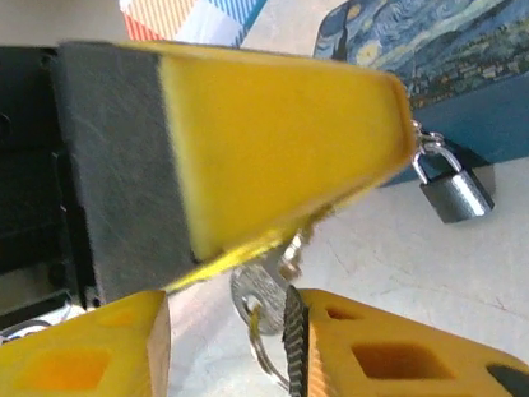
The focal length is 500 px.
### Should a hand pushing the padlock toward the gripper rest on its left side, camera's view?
No.

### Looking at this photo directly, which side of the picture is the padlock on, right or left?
Right.

